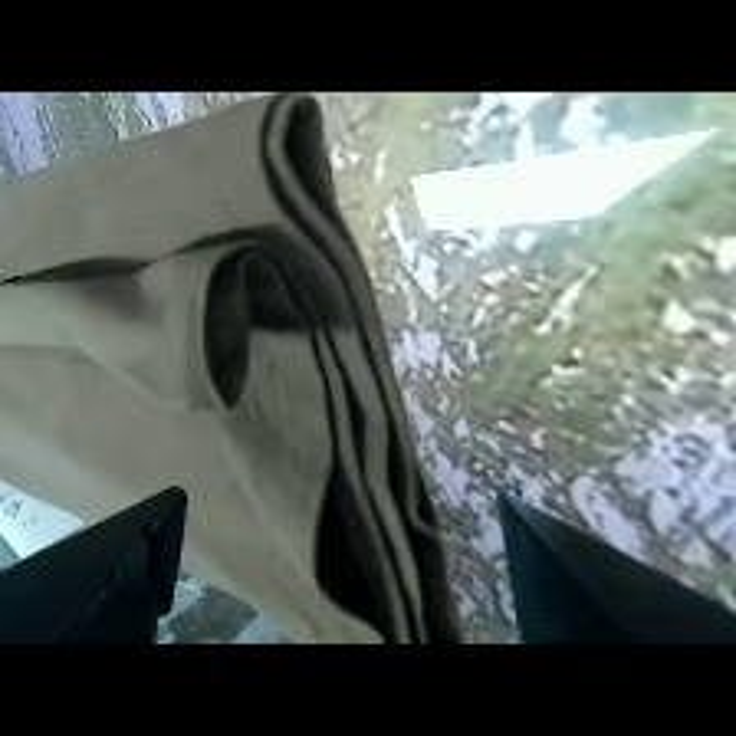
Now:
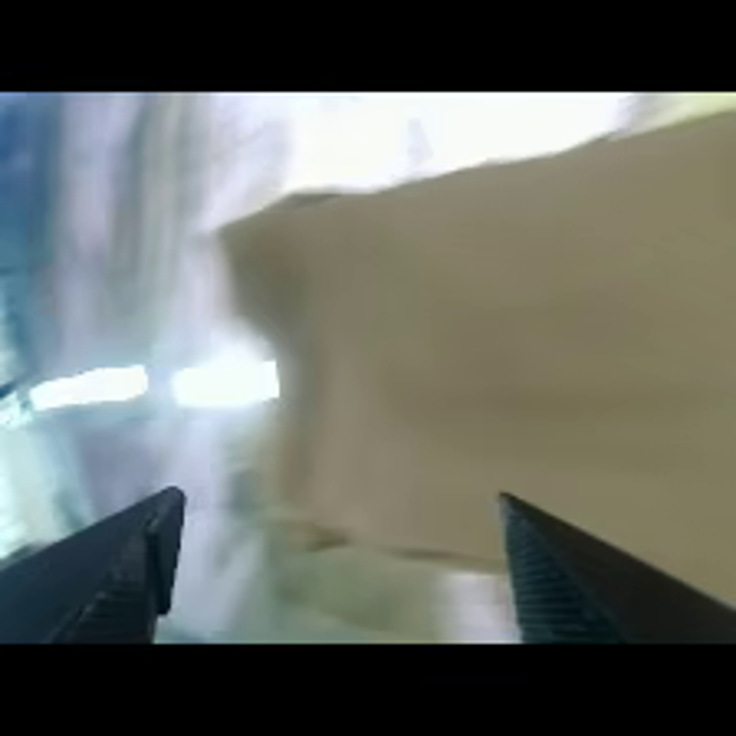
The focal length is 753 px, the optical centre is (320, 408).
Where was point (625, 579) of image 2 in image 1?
on the gripper
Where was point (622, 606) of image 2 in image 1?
on the gripper
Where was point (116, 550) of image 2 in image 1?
on the gripper
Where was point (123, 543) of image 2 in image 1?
on the gripper
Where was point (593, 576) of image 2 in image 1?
on the gripper
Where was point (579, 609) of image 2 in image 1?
on the gripper
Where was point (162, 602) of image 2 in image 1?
on the gripper
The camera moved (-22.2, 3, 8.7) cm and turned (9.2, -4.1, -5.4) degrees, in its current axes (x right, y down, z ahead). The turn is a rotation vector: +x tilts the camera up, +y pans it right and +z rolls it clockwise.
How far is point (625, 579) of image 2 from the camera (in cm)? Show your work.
Same point in image 1: it moves with the camera, so can't triangulate
Estimated depth ≈ 12.0 cm
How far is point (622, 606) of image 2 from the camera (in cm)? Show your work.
Same point in image 1: it moves with the camera, so can't triangulate
Estimated depth ≈ 11.2 cm
